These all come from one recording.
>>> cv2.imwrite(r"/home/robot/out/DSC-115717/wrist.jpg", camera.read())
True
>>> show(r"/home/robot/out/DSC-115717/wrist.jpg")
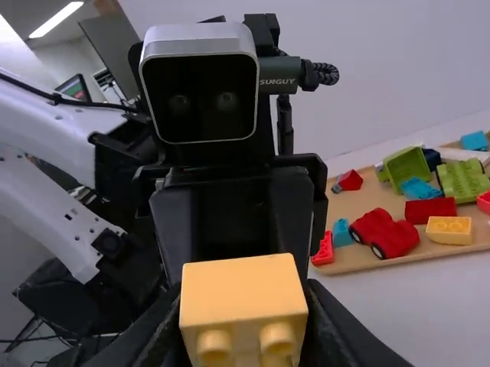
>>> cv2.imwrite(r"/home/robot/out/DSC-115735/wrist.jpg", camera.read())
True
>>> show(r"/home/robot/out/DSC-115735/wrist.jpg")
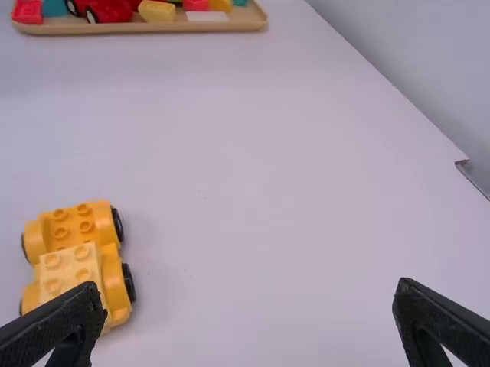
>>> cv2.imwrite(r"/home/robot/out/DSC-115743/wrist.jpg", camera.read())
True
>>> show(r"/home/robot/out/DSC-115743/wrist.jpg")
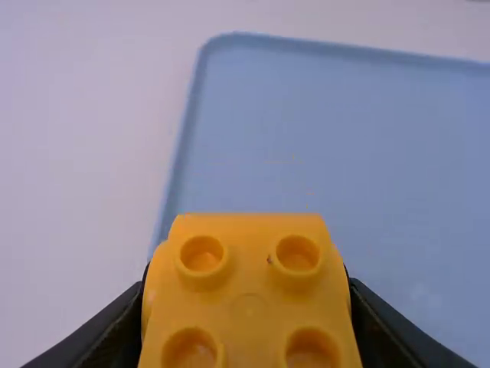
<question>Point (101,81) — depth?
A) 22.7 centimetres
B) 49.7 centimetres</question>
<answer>A</answer>
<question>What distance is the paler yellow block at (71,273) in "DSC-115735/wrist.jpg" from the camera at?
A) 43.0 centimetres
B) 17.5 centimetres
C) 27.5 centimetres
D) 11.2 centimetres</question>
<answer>B</answer>
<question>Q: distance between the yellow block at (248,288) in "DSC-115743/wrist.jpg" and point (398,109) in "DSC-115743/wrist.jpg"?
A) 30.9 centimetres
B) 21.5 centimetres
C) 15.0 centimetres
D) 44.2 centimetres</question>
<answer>B</answer>
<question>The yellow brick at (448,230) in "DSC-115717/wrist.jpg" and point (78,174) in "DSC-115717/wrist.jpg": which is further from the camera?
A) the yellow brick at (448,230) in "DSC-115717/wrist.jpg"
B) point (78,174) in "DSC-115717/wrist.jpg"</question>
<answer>A</answer>
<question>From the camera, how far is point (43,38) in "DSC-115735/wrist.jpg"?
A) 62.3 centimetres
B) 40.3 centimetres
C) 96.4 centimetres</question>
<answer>B</answer>
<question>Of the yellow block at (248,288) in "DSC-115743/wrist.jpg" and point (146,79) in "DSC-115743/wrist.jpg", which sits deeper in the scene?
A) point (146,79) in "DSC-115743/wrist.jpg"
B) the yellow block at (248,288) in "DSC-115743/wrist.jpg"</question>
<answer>A</answer>
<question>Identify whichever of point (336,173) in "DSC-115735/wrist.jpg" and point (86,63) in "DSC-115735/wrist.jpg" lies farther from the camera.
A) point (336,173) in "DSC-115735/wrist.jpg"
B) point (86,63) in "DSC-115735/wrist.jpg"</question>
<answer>B</answer>
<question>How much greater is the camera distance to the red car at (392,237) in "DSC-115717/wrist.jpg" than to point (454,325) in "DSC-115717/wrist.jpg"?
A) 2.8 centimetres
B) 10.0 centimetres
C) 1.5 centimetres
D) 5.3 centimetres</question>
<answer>B</answer>
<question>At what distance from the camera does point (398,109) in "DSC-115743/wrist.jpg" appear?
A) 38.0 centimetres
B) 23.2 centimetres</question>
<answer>B</answer>
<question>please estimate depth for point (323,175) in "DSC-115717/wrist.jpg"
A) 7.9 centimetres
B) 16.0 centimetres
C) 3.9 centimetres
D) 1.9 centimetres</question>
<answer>B</answer>
